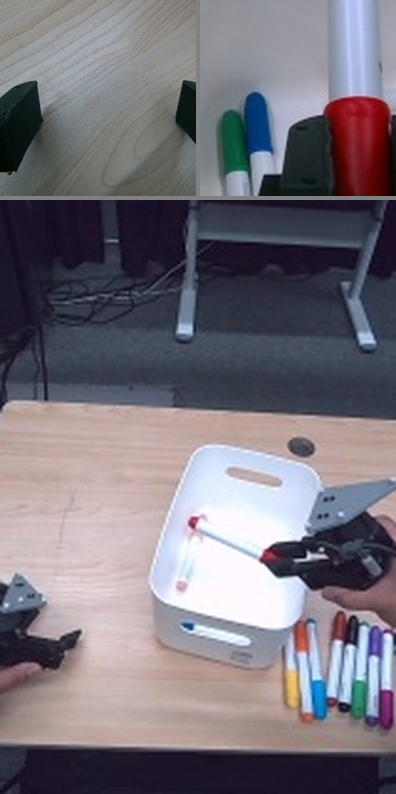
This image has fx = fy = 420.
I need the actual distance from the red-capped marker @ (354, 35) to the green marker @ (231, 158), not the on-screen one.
0.174 m
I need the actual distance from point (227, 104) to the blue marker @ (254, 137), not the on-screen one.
0.034 m
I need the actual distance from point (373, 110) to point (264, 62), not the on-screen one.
0.176 m
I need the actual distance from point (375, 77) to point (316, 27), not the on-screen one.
0.149 m
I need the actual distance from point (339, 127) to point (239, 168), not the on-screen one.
0.169 m
